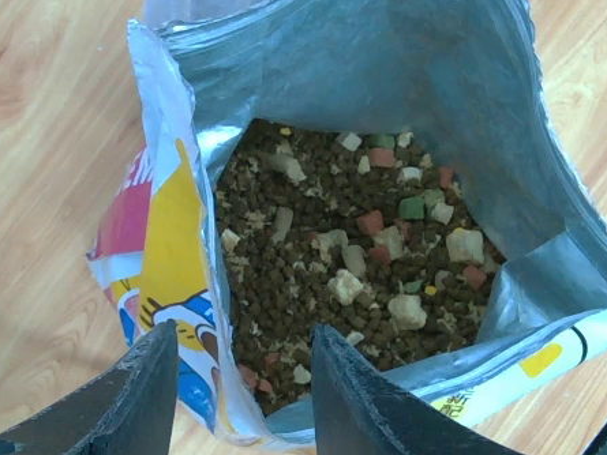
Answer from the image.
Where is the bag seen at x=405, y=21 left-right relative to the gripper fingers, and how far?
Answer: 7cm to the right.
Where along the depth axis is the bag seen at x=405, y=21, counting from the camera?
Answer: 26cm.
